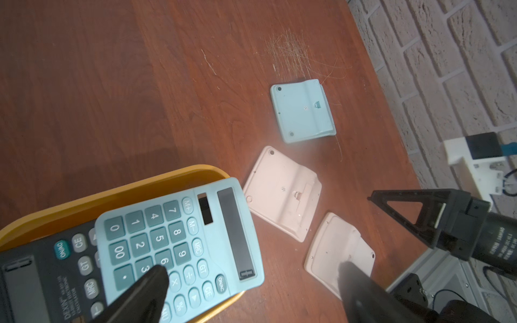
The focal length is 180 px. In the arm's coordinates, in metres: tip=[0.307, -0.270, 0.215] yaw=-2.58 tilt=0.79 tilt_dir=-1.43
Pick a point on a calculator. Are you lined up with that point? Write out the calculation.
Calculator: pixel (189, 231)
Going straight down, the gripper lands at: (214, 239)
Gap right in the image ≈ -0.027 m
Gap up in the image ≈ 0.008 m
Image right, in the arm's axes = (cos(yaw), sin(yaw)) = (cos(-2.58), sin(-2.58)) = (-0.846, -0.533)
Image up, in the arm's axes = (-sin(yaw), cos(yaw)) = (0.533, -0.846)
Move = gap right × image right + gap up × image up = -0.027 × (-0.846, -0.533) + 0.008 × (0.533, -0.846) = (0.027, 0.008) m
Target = tip + move = (0.307, -0.270) + (0.027, 0.008) = (0.334, -0.262) m
Distance to move = √(0.027² + 0.008²) = 0.028 m
Lined up (within 0.02 m)? 0.028 ≥ 0.02, so no
